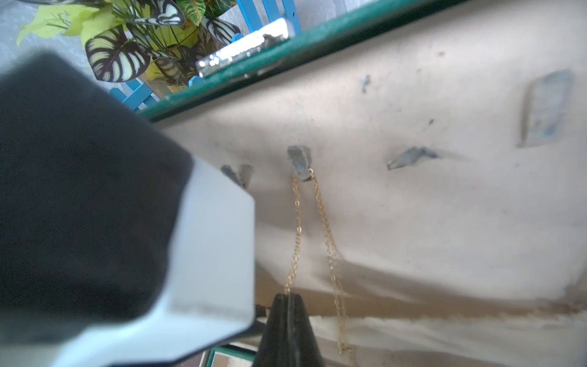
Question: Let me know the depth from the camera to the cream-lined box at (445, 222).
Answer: 94 mm

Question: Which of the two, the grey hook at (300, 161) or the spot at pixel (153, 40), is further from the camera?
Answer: The spot at pixel (153, 40)

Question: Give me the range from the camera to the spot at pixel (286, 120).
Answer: 87 mm

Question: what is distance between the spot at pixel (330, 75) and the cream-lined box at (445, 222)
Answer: 80 mm

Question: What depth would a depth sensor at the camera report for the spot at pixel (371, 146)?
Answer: 84 mm

